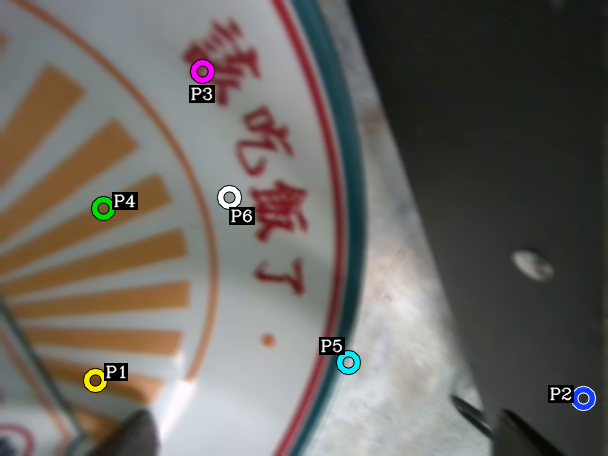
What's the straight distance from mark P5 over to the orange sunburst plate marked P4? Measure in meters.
Approx. 0.107 m
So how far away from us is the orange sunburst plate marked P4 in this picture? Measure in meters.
Approx. 0.085 m
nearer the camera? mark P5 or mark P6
Mark P6
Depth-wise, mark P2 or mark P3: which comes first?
Mark P3
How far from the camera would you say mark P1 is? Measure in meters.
Approx. 0.093 m
